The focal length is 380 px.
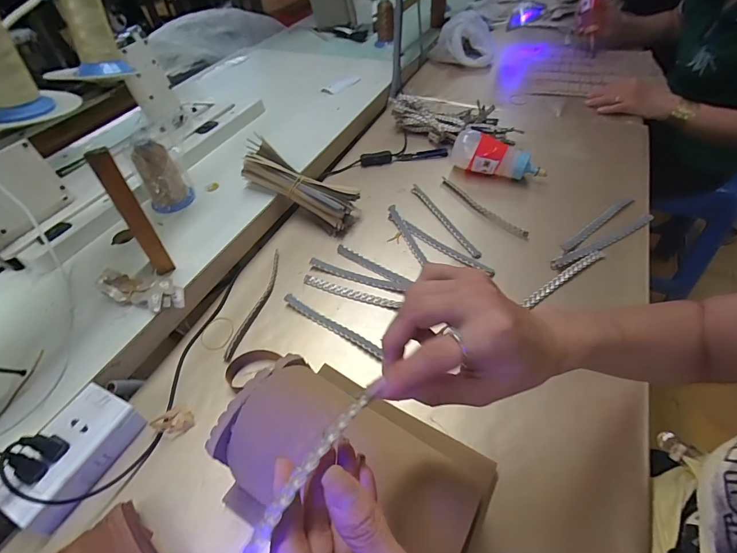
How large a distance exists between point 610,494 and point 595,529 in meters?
0.034

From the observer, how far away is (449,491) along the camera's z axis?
0.894ft

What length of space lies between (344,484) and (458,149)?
624 mm

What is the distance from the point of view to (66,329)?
480mm

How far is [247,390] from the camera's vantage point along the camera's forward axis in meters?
0.321

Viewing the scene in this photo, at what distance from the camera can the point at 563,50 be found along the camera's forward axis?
1003 mm

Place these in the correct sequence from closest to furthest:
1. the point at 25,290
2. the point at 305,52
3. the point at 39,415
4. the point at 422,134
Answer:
the point at 39,415
the point at 25,290
the point at 422,134
the point at 305,52

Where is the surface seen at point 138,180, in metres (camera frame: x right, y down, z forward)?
(-0.366, -0.153, 0.596)

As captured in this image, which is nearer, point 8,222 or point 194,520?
point 194,520

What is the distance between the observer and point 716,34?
2.643ft

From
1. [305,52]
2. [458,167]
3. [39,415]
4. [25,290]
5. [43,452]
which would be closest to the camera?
[43,452]

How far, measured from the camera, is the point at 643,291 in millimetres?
521

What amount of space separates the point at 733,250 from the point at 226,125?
1691 millimetres

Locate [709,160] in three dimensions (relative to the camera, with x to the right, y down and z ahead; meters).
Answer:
(0.827, -0.284, 0.941)

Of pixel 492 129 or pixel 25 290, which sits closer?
pixel 25 290

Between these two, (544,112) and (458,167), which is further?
(544,112)

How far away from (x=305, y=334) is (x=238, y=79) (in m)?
0.836

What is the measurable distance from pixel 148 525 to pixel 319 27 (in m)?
1.363

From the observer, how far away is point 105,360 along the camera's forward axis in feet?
1.455

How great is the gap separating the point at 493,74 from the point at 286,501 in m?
1.042

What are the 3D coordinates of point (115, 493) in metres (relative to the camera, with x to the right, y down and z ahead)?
(-0.248, 0.211, 0.373)

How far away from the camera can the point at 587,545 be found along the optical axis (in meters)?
0.338

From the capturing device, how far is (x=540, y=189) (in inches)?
25.72
